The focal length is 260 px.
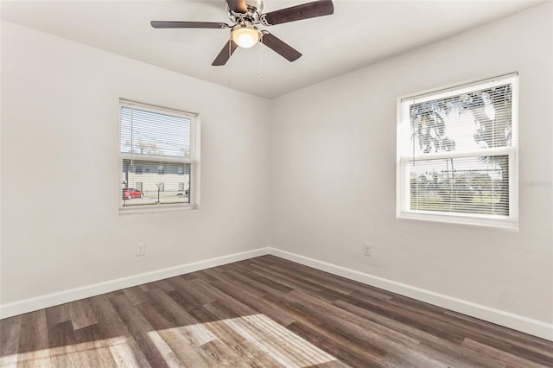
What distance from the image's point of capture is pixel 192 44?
265cm

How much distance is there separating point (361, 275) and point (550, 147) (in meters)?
2.09

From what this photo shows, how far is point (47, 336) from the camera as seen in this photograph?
6.64ft

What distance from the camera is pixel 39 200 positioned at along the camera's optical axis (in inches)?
96.8

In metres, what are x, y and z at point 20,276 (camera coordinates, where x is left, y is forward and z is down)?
(2.31, 2.37, 0.83)

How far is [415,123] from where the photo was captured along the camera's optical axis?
111 inches

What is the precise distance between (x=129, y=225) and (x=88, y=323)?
1.06 meters

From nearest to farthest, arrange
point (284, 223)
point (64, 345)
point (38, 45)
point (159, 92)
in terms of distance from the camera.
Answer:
1. point (64, 345)
2. point (38, 45)
3. point (159, 92)
4. point (284, 223)

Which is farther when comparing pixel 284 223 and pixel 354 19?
pixel 284 223

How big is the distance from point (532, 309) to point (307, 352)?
183cm

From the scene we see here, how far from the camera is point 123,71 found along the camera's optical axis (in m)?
2.93

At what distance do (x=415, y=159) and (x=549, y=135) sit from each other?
1.00m

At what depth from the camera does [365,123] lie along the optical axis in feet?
10.3

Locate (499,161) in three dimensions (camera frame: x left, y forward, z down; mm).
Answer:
(-1945, 2293, -199)

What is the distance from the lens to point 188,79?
3.46 metres

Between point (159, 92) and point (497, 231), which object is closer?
point (497, 231)

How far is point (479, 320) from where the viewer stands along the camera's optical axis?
2.27 meters

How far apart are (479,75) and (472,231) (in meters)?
1.38

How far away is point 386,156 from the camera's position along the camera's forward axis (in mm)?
2965

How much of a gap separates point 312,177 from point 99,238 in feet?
8.72

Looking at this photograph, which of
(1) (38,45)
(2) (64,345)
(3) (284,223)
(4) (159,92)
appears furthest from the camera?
(3) (284,223)

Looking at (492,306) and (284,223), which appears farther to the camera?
(284,223)

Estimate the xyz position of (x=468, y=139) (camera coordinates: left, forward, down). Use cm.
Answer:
(-179, 245, -41)
